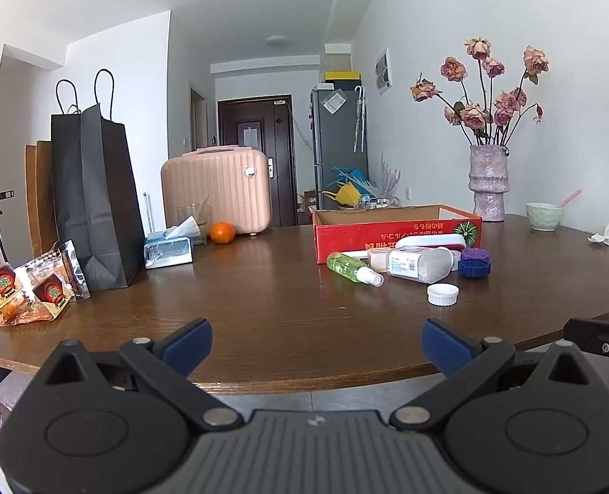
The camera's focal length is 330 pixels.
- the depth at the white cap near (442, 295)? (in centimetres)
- Somewhere near 37.4 centimetres.
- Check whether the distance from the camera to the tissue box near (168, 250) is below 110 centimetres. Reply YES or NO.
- YES
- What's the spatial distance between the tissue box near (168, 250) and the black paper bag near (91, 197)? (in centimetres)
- Roughly 19.8 centimetres in a straight line.
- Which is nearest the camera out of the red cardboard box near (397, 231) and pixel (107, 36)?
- The red cardboard box near (397, 231), I think.
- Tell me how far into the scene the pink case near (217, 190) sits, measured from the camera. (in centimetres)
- That's 84.1 centimetres.
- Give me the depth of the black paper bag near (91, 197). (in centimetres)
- 47.2 centimetres or so.
